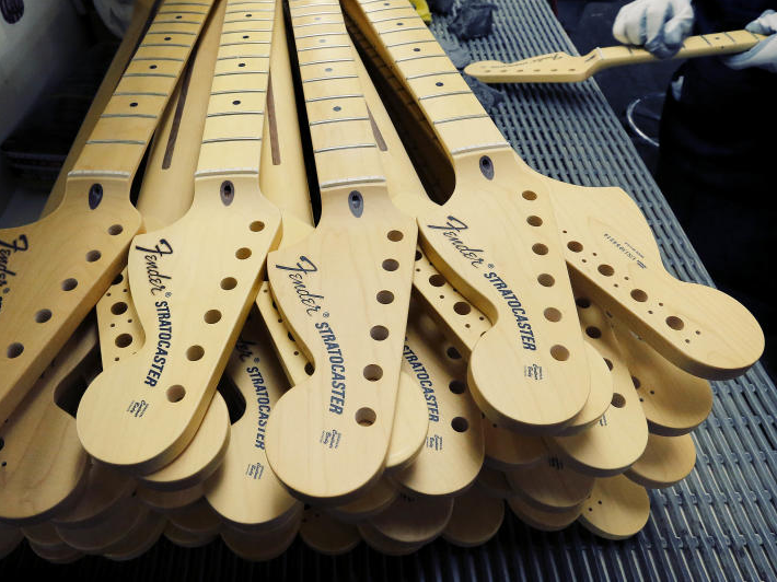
Query: From the camera's point of view, is the stack of guitar necks or the white work glove at x=657, y=20 farther away?
Result: The white work glove.
Query: Along the viewing direction, how far away is the maple guitar neck at x=49, y=258?
Result: 17.6 inches or so.
Query: Is the spot at x=641, y=271 farther from the camera than the fret wire at x=334, y=97, or is it the other way around?
Result: The fret wire at x=334, y=97 is farther.
Query: In three-dimensional space, how far apart are the white work glove at x=657, y=20 and the maple guitar neck at x=49, y=258?
Result: About 28.5 inches, straight-line.
Query: How far does the camera sit from the spot at x=610, y=241?
Result: Depth: 18.2 inches.
